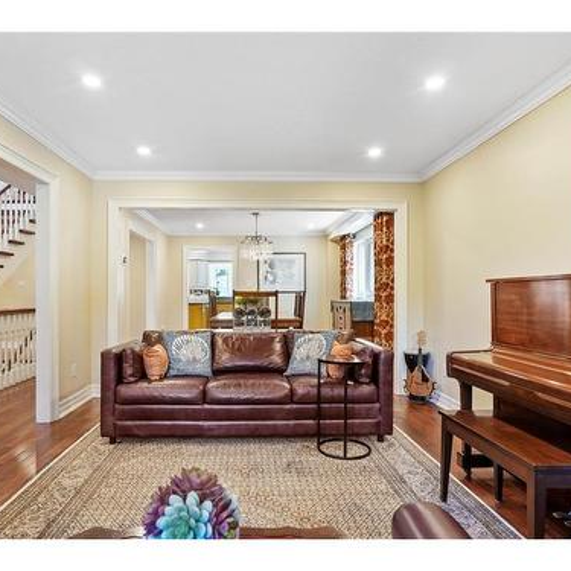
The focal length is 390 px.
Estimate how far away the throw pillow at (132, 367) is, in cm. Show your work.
Edges: (133, 347), (132, 382)
Physical size ≈ 30.0 cm
Apparent size = √((133 − 132)² + (382 − 347)²) = 35 px
Depth = focal length × physical size / apparent size = 390 × 30.0 / 35 = 334.3 cm
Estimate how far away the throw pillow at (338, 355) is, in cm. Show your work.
Edges: (345, 343), (334, 380)
Physical size ≈ 33.4 cm
Apparent size = √((345 − 334)² + (380 − 343)²) = 39 px
Depth = focal length × physical size / apparent size = 390 × 33.4 / 39 = 334.0 cm
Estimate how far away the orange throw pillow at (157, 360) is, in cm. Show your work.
Edges: (156, 344), (156, 381)
Physical size ≈ 32.0 cm
Apparent size = 381 − 344 = 37 px
Depth = focal length × physical size / apparent size = 390 × 32.0 / 37 = 337.3 cm
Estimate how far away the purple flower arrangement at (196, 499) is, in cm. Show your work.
Edges: (143, 514), (239, 514)
Physical size ≈ 24.6 cm
Apparent size = 239 − 143 = 96 px
Depth = focal length × physical size / apparent size = 390 × 24.6 / 96 = 99.9 cm
